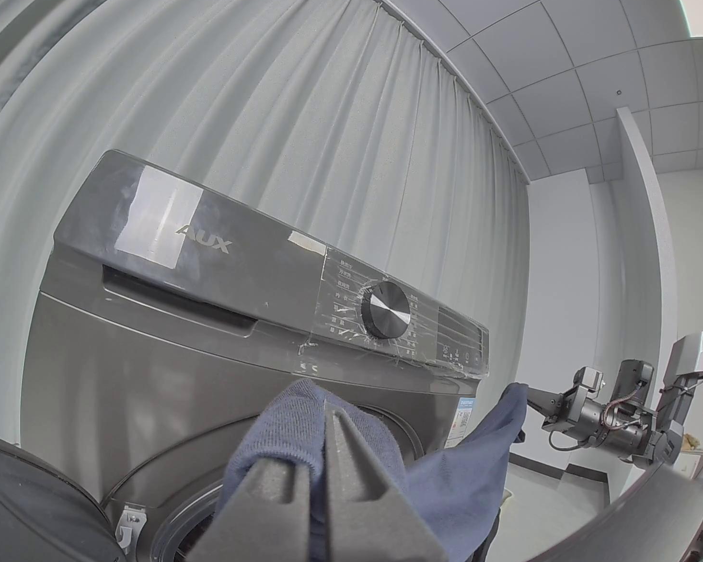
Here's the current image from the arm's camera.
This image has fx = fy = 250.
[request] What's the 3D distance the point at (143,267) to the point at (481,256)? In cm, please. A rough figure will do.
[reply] Looks like 177 cm.
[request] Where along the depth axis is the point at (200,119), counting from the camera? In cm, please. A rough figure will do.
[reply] The depth is 59 cm.
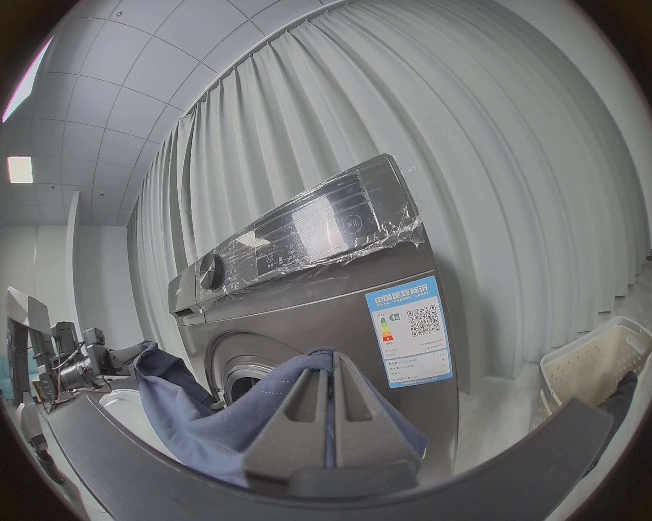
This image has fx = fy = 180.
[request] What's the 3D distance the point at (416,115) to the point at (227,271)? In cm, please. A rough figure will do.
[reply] Looks like 90 cm.
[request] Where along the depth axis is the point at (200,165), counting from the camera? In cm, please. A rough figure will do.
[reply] The depth is 114 cm.
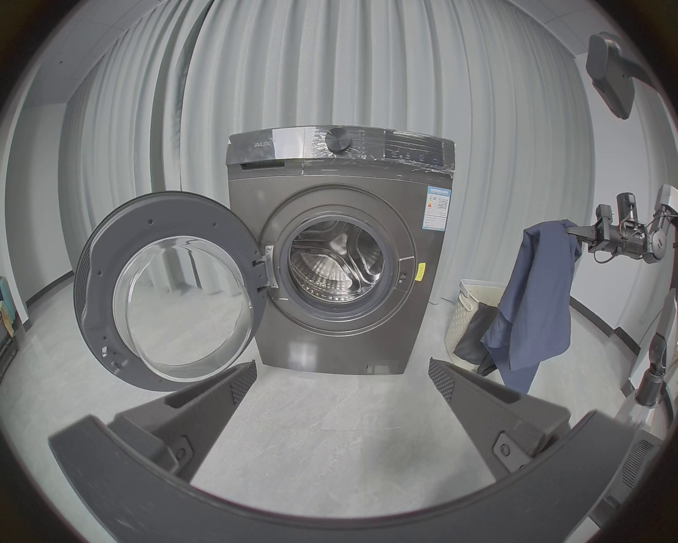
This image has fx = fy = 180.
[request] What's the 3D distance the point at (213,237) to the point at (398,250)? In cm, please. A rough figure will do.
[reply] Looks like 45 cm.
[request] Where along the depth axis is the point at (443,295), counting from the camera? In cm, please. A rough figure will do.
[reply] The depth is 123 cm.
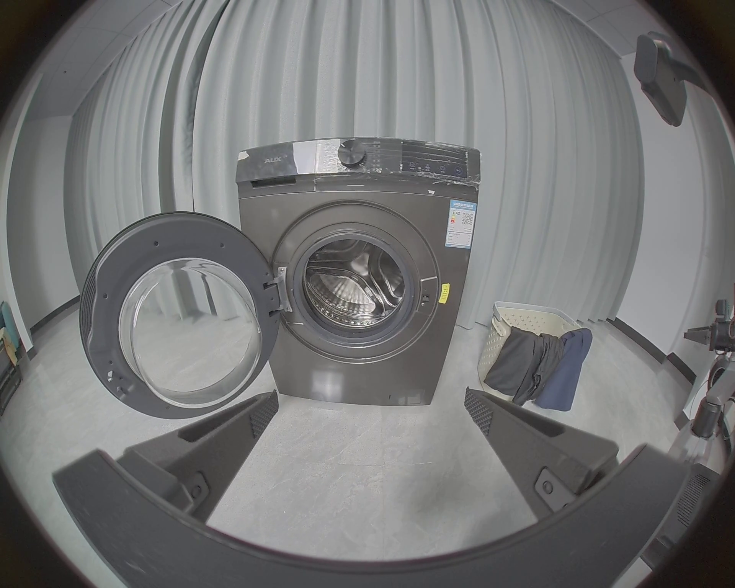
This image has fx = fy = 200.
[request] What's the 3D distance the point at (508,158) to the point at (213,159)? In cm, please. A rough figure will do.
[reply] Looks like 162 cm.
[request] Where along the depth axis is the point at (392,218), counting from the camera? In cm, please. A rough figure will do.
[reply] The depth is 44 cm.
